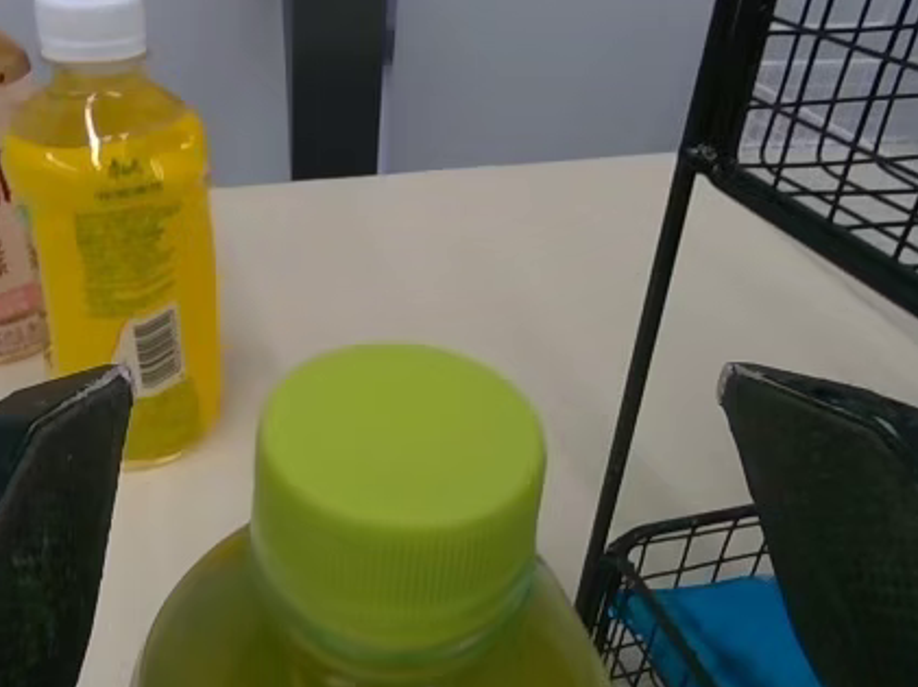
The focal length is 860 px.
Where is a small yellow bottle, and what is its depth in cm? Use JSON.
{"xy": [105, 147], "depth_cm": 24.2}
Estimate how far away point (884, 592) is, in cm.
7.2
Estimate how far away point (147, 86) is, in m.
0.252
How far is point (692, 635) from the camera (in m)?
0.181
